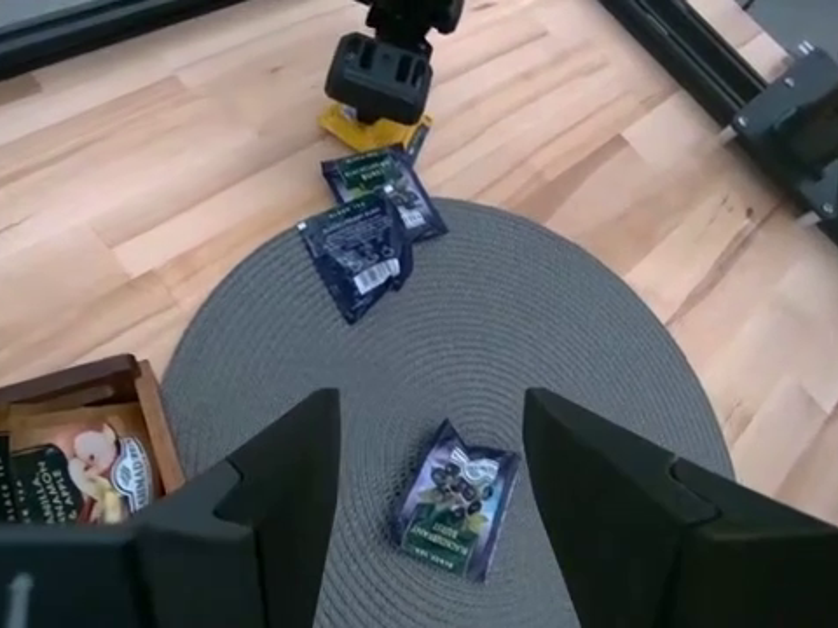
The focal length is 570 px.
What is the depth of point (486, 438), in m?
0.35
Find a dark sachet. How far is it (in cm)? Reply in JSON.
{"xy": [451, 515], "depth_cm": 31.3}
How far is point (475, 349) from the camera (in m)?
0.37
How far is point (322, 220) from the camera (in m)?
0.36
